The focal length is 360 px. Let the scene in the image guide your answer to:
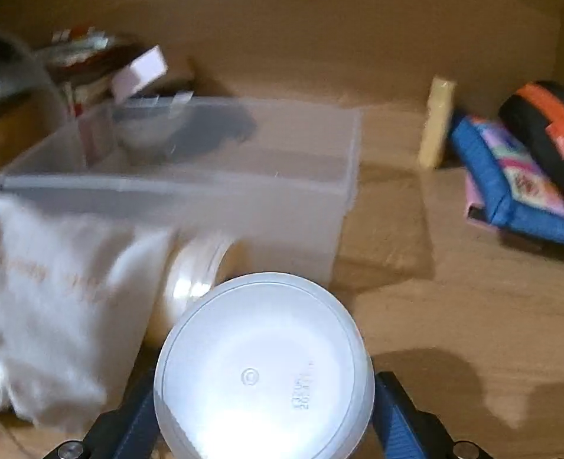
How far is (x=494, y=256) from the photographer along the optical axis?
268 millimetres

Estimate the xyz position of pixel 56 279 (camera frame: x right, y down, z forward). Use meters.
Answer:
(-0.091, 0.017, 0.126)

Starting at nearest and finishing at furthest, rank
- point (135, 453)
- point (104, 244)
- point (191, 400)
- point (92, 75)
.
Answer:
point (135, 453), point (191, 400), point (104, 244), point (92, 75)

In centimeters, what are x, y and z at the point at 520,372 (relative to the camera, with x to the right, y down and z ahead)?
(14.9, 8.1, 17.8)

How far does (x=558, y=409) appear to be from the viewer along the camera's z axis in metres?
0.154

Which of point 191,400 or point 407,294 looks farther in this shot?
point 407,294

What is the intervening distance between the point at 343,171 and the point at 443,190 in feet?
0.355

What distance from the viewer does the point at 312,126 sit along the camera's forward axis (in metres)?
0.325

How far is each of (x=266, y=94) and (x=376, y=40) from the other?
5.79 inches

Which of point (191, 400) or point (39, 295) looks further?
point (39, 295)

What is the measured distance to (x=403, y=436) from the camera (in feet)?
0.255

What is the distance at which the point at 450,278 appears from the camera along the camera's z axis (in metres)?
0.246

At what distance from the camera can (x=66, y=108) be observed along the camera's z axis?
0.345m

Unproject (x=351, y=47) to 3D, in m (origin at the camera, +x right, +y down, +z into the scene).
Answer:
(0.079, -0.209, 0.375)

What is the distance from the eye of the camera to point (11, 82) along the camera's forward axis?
320 millimetres

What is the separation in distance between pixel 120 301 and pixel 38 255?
4.2cm

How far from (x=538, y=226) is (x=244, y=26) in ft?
1.187

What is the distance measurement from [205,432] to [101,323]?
66 millimetres

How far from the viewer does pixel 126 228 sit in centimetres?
16.4

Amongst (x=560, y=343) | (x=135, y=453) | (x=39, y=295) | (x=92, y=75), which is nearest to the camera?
(x=135, y=453)

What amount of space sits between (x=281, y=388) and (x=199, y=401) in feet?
0.080

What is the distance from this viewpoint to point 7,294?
11.6 cm
